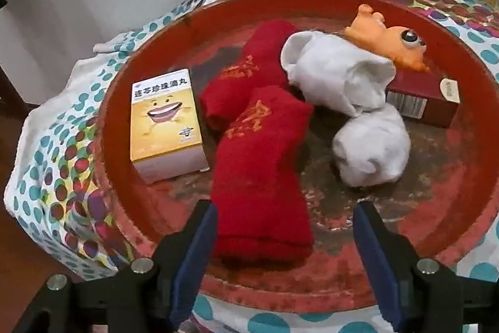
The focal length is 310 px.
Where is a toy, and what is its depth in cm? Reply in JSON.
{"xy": [398, 44], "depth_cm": 23.3}
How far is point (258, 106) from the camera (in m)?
0.18
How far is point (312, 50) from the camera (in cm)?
20.4
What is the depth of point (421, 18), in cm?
27.5
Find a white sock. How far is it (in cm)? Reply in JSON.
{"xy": [337, 75], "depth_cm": 18.3}
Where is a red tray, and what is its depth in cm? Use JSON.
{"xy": [445, 201], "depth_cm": 18.0}
